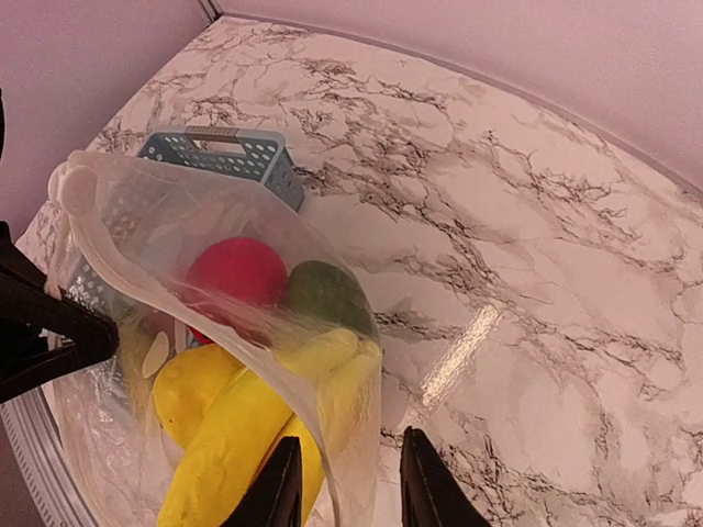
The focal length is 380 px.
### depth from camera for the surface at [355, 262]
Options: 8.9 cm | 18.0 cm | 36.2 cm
36.2 cm

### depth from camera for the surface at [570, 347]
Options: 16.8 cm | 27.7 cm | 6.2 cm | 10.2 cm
27.7 cm

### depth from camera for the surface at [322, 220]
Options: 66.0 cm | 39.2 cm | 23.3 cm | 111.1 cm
39.2 cm

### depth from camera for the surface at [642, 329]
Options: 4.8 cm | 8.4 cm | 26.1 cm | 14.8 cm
26.1 cm

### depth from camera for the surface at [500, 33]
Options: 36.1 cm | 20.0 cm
36.1 cm

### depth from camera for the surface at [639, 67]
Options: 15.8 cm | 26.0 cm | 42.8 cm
26.0 cm

